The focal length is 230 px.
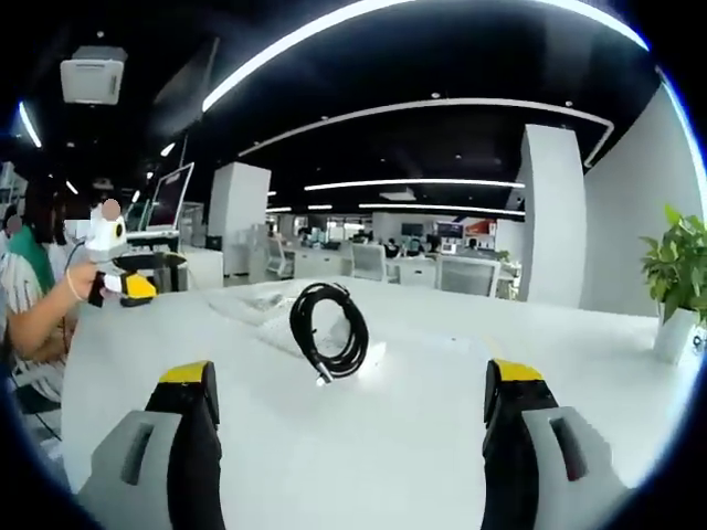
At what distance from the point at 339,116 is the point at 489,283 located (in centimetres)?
289.0

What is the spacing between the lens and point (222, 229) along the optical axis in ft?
13.78

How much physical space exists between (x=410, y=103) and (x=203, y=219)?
503.3cm

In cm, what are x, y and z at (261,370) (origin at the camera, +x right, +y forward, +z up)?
(-12.7, 28.6, -14.8)

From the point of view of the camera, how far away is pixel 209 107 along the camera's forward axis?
6.962ft

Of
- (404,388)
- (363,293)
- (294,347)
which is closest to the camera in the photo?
(404,388)

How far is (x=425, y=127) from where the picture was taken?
280.7 centimetres

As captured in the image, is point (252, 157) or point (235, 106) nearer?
point (235, 106)

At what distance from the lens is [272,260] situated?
3.54m

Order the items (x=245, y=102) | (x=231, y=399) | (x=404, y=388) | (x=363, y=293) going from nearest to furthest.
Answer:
(x=231, y=399) < (x=404, y=388) < (x=363, y=293) < (x=245, y=102)

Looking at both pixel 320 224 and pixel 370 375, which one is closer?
pixel 370 375

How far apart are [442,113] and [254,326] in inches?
124.99

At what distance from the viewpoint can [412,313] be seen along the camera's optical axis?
634mm

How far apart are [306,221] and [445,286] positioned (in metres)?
4.18

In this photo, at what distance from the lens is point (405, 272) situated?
2.50 metres

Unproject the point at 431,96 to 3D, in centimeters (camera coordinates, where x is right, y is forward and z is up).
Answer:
(91.5, 206.2, 194.1)

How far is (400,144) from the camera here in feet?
11.13

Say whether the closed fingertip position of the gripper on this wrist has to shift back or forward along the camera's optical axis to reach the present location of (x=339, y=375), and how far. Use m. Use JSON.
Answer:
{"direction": "forward", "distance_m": 0.102}

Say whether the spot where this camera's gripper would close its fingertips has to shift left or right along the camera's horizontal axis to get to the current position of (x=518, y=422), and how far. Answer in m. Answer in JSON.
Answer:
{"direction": "right", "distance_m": 0.045}

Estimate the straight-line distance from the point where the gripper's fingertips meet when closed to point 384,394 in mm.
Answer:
179

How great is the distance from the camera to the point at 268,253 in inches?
143.14

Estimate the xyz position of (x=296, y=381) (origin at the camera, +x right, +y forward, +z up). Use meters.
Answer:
(-0.073, 0.275, -0.154)

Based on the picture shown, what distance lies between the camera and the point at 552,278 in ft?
5.66

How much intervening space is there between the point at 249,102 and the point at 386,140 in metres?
2.22

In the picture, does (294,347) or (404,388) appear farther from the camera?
(294,347)

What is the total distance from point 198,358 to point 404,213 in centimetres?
488.9

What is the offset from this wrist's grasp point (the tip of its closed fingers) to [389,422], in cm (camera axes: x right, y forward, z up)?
(2.9, 8.0, -11.4)
